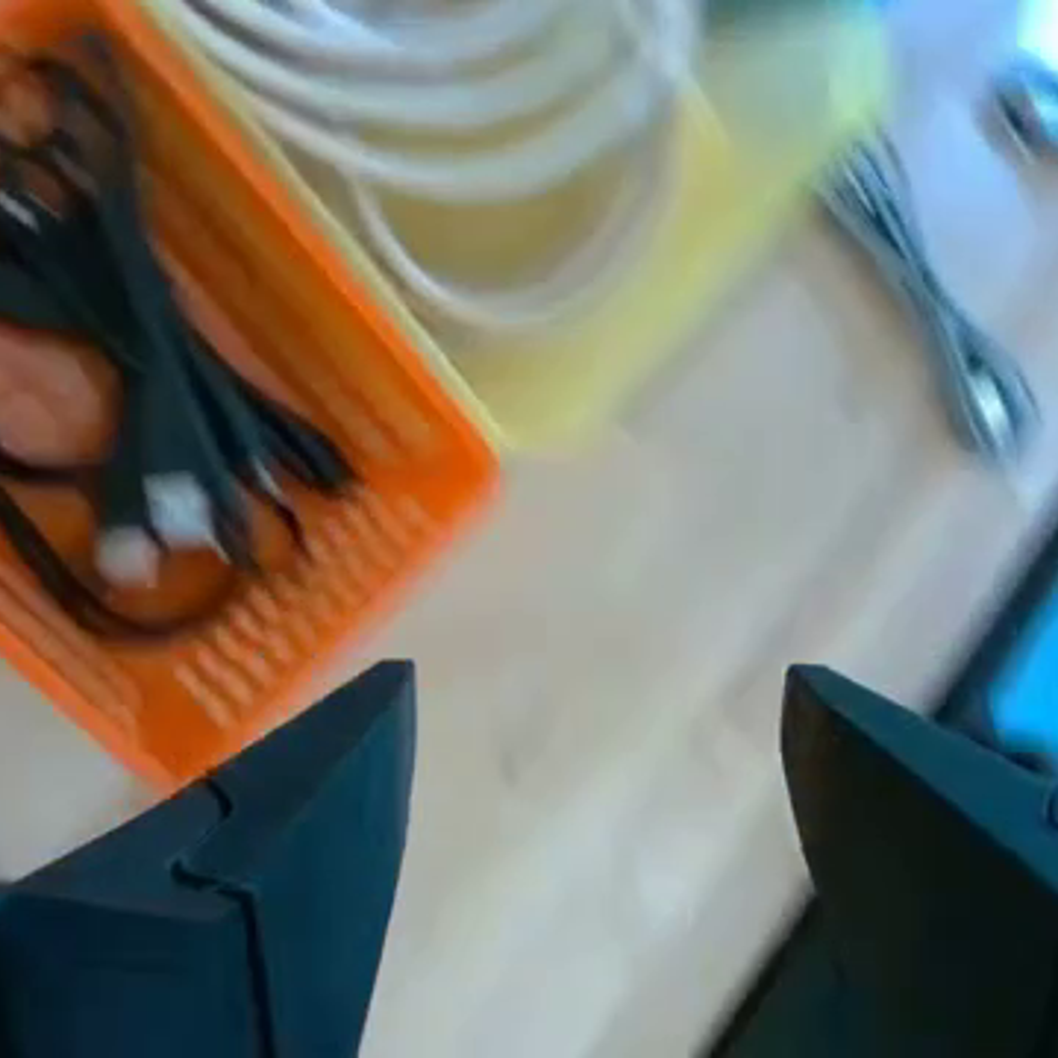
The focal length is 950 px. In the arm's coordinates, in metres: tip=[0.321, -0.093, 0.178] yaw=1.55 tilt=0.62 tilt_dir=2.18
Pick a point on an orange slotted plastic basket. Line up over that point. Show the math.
Orange slotted plastic basket: at (160, 633)
Spot straight below the gripper: (259, 618)
Offset right in the picture ≈ -0.022 m
Offset up in the picture ≈ -0.003 m
Picture right, in the arm's axes = (cos(yaw), sin(yaw)) = (cos(1.55), sin(1.55)) = (0.021, 1.000)
Picture up, in the arm's axes = (-sin(yaw), cos(yaw)) = (-1.000, 0.021)
Move = offset right × picture right + offset up × picture up = -0.022 × (0.021, 1.000) + (-0.003) × (-1.000, 0.021) = (0.003, -0.022) m
New position = tip + move = (0.321, -0.093) + (0.003, -0.022) = (0.324, -0.115) m
Distance to move = √(0.003² + (-0.022)²) = 0.022 m
Lined up already (within 0.02 m)? 0.022 ≥ 0.02, so no
